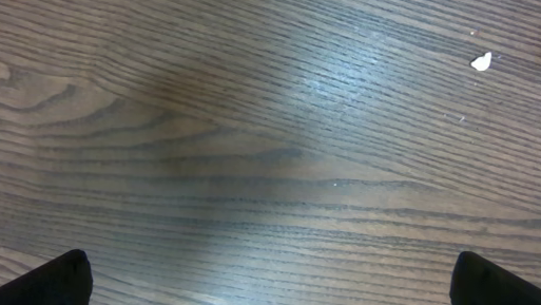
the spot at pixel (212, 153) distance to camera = 22 centimetres
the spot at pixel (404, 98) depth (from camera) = 21 centimetres
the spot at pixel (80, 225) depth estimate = 23 centimetres
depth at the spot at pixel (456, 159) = 22 centimetres
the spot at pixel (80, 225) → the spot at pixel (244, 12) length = 17 centimetres
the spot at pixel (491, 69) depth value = 21 centimetres
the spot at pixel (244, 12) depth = 20 centimetres
